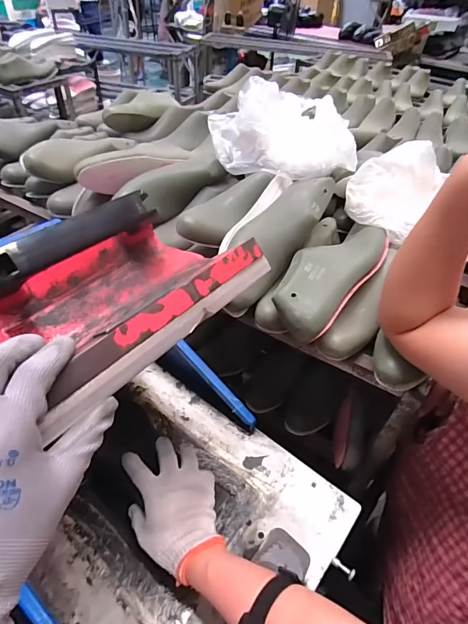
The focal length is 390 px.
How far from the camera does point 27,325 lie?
0.992 feet

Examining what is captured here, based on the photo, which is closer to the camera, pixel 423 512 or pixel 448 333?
pixel 448 333

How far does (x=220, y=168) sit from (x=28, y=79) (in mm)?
1333

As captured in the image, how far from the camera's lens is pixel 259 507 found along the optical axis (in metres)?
0.60

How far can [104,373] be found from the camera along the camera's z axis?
27.8 centimetres

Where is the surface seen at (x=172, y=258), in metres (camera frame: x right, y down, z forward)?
(-0.060, -0.052, 0.380)

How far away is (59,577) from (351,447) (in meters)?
0.48

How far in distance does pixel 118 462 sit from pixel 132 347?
36.8 centimetres

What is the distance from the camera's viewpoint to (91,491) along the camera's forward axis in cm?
59.4

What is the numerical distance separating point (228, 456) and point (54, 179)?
648 millimetres

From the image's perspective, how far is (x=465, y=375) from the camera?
0.43 m

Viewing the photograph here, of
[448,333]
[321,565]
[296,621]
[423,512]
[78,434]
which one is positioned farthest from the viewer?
[423,512]

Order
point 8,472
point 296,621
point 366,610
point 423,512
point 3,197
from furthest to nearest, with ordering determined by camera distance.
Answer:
1. point 366,610
2. point 3,197
3. point 423,512
4. point 296,621
5. point 8,472

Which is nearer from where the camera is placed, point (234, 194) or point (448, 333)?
point (448, 333)

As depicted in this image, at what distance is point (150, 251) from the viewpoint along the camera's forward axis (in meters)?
0.38

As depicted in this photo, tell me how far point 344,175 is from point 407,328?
0.36 m

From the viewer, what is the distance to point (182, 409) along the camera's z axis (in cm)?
72.3

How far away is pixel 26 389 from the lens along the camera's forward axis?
22.5cm

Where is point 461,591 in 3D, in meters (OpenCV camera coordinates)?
(0.330, 0.406, 0.564)

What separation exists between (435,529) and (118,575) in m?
0.48

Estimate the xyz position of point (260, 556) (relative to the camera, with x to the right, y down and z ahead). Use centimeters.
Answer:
(3.4, 31.4, 49.9)

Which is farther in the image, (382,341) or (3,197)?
(3,197)

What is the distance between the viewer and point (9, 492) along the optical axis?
203 millimetres
